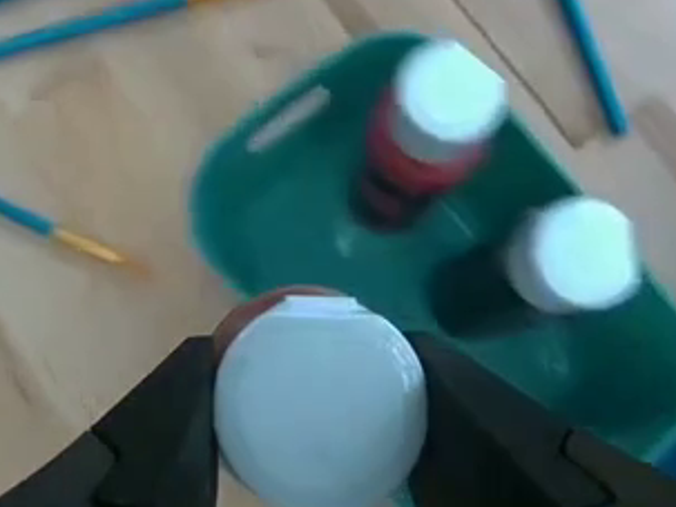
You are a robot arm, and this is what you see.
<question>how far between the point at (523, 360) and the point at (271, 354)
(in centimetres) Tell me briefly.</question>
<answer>The real-world distance between the point at (523, 360) and the point at (271, 354) is approximately 20.4 cm.</answer>
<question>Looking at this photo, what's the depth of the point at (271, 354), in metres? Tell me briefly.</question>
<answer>Along the camera's viewing axis, the point at (271, 354) is 0.091 m out.</answer>
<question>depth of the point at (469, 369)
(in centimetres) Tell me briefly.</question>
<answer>The range from the camera to the point at (469, 369) is 9.4 cm.</answer>
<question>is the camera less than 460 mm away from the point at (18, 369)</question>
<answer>yes</answer>
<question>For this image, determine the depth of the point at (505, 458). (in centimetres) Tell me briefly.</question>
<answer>The point at (505, 458) sits 7.1 cm from the camera.</answer>
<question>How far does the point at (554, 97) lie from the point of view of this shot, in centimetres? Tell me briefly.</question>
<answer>The range from the camera to the point at (554, 97) is 30.2 cm.</answer>
